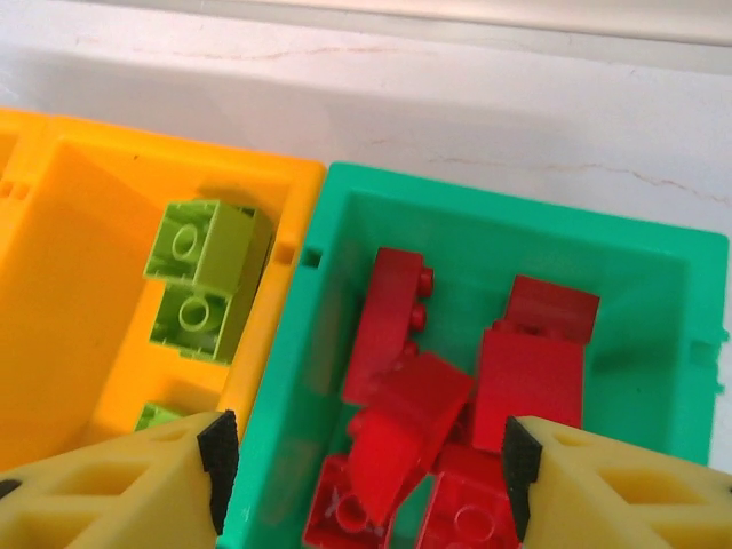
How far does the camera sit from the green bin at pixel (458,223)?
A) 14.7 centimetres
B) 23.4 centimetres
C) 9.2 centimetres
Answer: A)
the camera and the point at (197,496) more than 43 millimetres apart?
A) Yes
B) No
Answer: A)
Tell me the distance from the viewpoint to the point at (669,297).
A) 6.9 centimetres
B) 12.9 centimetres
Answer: B)
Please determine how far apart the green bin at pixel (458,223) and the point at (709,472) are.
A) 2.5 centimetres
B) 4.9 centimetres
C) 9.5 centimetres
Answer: C)
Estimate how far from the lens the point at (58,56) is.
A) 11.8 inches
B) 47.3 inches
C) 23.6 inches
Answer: A)
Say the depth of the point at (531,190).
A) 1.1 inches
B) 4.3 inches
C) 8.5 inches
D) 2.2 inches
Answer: C)
